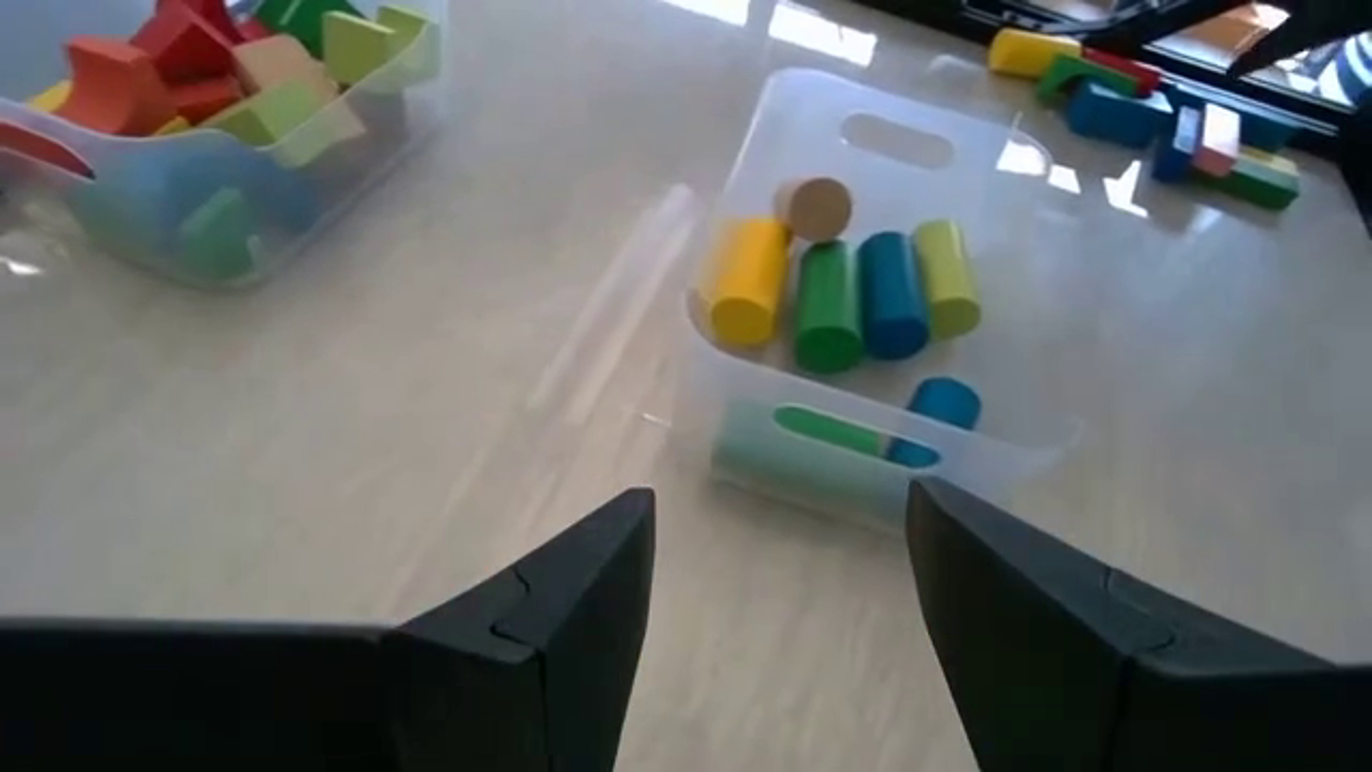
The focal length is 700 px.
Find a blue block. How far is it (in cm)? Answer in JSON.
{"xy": [1122, 119], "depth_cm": 48.9}
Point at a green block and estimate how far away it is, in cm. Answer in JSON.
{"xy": [1068, 67], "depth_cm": 51.0}
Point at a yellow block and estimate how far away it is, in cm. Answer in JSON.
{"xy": [946, 269], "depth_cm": 33.3}
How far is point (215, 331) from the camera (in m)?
0.28
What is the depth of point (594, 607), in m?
0.07
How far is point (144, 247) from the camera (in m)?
0.28
